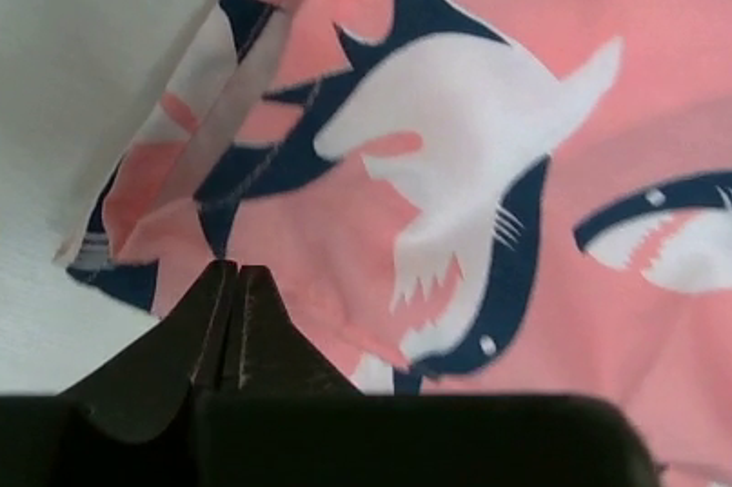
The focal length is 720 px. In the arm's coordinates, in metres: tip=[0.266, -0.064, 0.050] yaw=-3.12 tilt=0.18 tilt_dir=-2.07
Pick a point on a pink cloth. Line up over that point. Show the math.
Pink cloth: at (514, 91)
Spot straight below the gripper: (230, 165)
Offset right in the picture ≈ 0.067 m
Offset up in the picture ≈ 0.020 m
Picture right, in the arm's axes = (cos(yaw), sin(yaw)) = (cos(-3.12), sin(-3.12)) = (-1.000, -0.022)
Picture up, in the arm's axes = (-sin(yaw), cos(yaw)) = (0.022, -1.000)
Move = offset right × picture right + offset up × picture up = 0.067 × (-1.000, -0.022) + 0.020 × (0.022, -1.000) = (-0.067, -0.021) m
New position = tip + move = (0.266, -0.064) + (-0.067, -0.021) = (0.199, -0.085) m
Length of the move = √((-0.067)² + (-0.021)²) = 0.070 m
Already lined up (within 0.02 m)? 0.070 ≥ 0.02, so no
